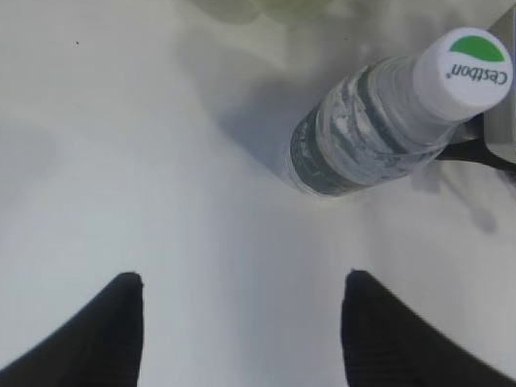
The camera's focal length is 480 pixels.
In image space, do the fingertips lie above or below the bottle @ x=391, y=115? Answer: In the photo, the fingertips are below the bottle @ x=391, y=115.
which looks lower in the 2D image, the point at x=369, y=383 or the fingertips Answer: In the 2D image, the point at x=369, y=383 appears lower than the fingertips.
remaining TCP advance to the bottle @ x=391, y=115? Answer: 0.103 meters ahead.
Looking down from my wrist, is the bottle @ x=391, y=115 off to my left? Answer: No
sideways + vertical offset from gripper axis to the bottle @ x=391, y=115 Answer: You'd move 0.065 meters right and 0.024 meters up.
